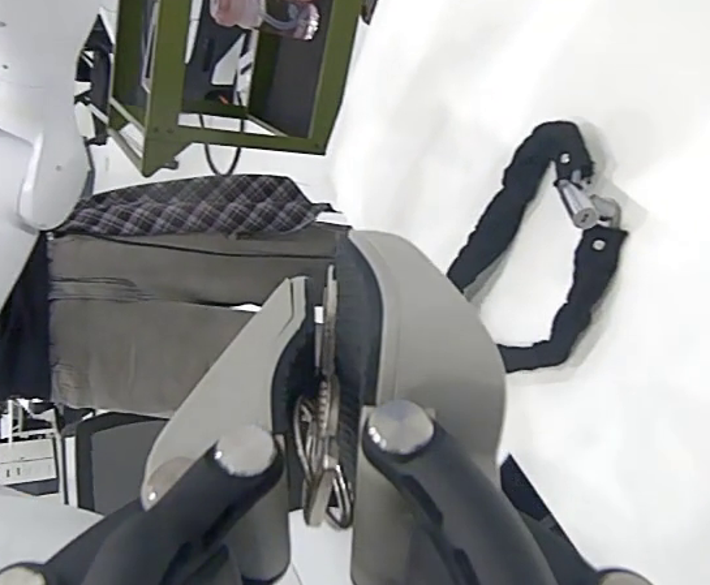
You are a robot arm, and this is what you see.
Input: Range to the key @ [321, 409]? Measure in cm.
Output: 11.5
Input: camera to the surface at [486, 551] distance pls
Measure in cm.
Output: 7.1
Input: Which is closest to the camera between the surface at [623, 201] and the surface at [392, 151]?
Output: surface at [623, 201]
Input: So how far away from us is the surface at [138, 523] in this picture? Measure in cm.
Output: 7.8
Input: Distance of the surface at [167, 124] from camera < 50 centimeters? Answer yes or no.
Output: no
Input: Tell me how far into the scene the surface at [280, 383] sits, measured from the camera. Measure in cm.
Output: 10.4
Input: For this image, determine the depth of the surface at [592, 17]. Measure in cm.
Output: 49.1
